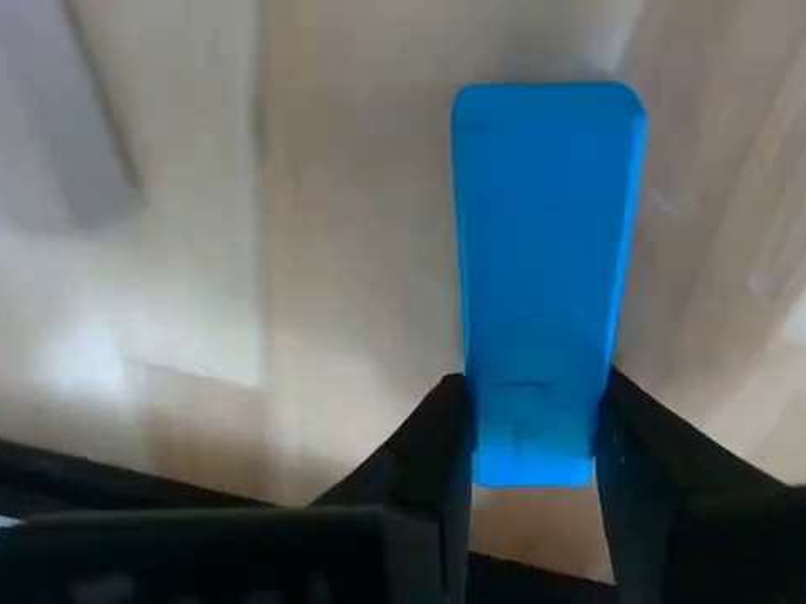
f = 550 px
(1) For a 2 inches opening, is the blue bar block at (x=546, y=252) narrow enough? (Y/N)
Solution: Y
